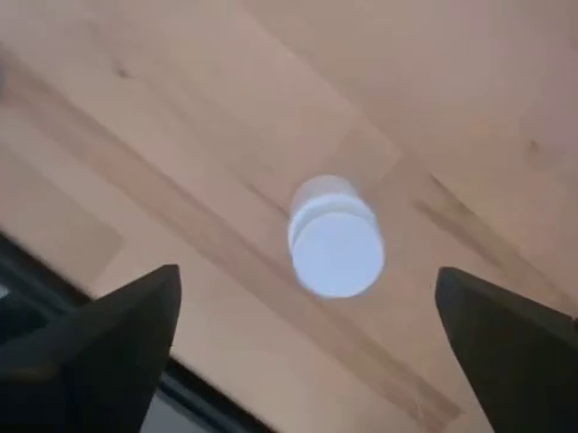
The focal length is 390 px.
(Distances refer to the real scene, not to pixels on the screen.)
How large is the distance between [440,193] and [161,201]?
162mm

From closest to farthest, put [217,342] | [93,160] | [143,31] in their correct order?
1. [143,31]
2. [93,160]
3. [217,342]

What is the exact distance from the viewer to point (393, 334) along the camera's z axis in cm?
24.8

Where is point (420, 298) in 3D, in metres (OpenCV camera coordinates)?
(0.080, 0.050, 0.241)

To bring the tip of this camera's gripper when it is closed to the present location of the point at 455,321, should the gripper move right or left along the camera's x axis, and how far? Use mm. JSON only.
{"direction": "right", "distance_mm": 35}

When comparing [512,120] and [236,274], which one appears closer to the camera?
[512,120]

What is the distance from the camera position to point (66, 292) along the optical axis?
24.4 centimetres

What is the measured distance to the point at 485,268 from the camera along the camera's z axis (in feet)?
0.764

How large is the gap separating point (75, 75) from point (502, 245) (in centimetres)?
26.3

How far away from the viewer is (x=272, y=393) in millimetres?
266

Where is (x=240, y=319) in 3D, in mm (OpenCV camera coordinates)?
(-32, 66, 251)

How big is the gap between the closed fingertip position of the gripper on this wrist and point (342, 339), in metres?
0.156

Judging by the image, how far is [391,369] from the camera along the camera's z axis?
0.255 meters

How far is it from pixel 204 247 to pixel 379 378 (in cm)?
14.3

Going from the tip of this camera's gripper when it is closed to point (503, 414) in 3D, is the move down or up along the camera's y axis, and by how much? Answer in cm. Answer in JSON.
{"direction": "down", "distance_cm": 2.3}

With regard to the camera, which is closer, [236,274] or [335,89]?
[335,89]

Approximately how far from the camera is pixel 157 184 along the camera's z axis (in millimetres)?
230

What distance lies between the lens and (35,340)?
0.063m

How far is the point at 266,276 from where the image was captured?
242 millimetres

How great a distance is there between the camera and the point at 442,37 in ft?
0.662

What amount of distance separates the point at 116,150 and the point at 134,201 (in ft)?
0.103

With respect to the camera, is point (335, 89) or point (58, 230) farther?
point (58, 230)

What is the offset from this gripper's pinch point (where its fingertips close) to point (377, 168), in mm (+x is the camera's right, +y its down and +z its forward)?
(43, -45, 112)

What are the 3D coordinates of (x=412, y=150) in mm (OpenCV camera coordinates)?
(68, -36, 218)

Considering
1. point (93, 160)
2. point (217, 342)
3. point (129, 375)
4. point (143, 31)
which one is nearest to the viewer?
point (129, 375)

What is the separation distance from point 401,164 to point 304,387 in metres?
0.160

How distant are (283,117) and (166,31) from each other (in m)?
0.078
